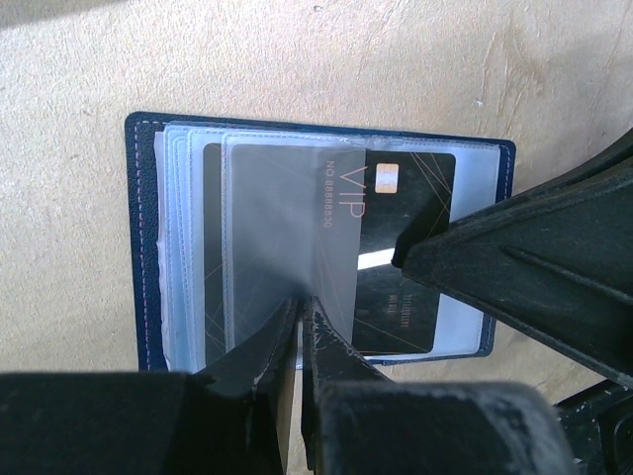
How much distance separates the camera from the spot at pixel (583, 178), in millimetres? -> It's about 133 millimetres away.
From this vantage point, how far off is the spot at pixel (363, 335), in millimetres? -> 163 millimetres.
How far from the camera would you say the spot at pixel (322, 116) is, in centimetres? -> It's roughly 15 centimetres from the lens.
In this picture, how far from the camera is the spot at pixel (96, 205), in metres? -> That's 0.13 metres.
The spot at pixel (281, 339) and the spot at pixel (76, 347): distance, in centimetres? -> Around 9 centimetres, point to point.
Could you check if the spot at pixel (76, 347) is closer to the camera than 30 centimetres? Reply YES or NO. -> YES.
